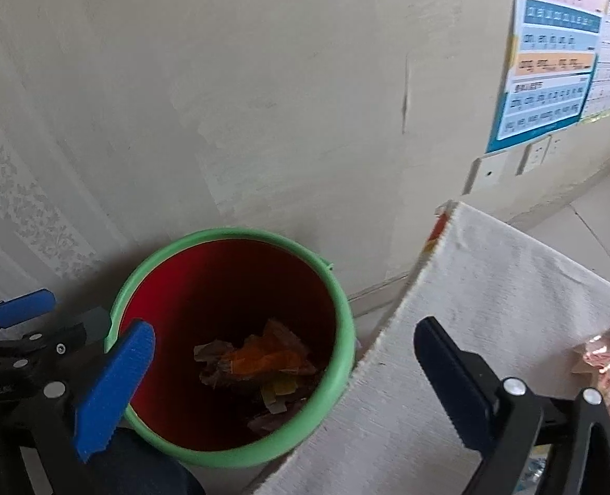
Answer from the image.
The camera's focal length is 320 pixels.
What's the depth of the white cloth @ (470, 277) in this frame? Reply in plain English. Answer: Looking through the camera, the white cloth @ (470, 277) is about 302 millimetres away.
the depth at the spot at (308, 360)? Reply in plain English. Answer: The distance from the camera to the spot at (308, 360) is 404 millimetres.
Let me know how far beyond the spot at (381, 488) the spot at (409, 182) sits along the viewing direction. Reply in plain English. Answer: The offset in depth of the spot at (409, 182) relative to the spot at (381, 488) is 273 millimetres.
I'd like to know the distance between the spot at (308, 360) and the white cloth @ (470, 277). Reply in plain English. Answer: Between the spot at (308, 360) and the white cloth @ (470, 277), the distance is 226 millimetres.
The spot at (93, 295) is how far from the camera? Reply in plain English. Answer: The spot at (93, 295) is at a depth of 413 millimetres.
Between the spot at (379, 233) and the spot at (377, 436), which is nearer the lens? Reply in plain English. Answer: Of the spot at (377, 436) and the spot at (379, 233), the camera is closer to the spot at (377, 436).
what is distance between the spot at (93, 295) and the spot at (381, 488)
Reply in plain English. Answer: distance from the spot at (93, 295) to the spot at (381, 488) is roughly 459 millimetres
